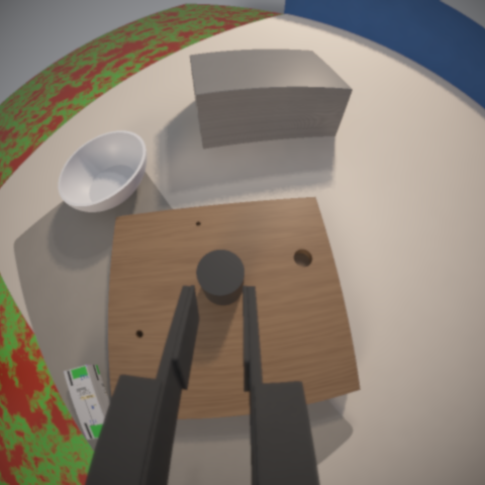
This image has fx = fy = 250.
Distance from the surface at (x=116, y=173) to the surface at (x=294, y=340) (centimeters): 28.4 cm
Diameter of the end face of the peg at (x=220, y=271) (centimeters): 3.5 cm
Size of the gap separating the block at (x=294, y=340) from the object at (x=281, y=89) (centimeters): 10.8 cm
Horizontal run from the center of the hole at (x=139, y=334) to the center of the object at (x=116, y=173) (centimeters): 19.1 cm
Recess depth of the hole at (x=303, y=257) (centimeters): 0.9 cm
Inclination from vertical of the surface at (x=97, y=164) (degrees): 41 degrees
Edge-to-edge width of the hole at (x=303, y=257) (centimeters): 1.8 cm
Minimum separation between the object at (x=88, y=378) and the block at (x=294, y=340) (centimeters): 1.1 cm
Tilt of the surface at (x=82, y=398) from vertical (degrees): 90 degrees
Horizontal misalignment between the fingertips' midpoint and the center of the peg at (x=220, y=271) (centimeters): 3.5 cm
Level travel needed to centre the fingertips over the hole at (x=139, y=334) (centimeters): 7.7 cm
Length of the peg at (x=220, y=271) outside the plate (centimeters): 3.8 cm
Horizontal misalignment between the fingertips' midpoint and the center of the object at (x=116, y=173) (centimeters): 22.4 cm
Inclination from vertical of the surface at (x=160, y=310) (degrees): 90 degrees
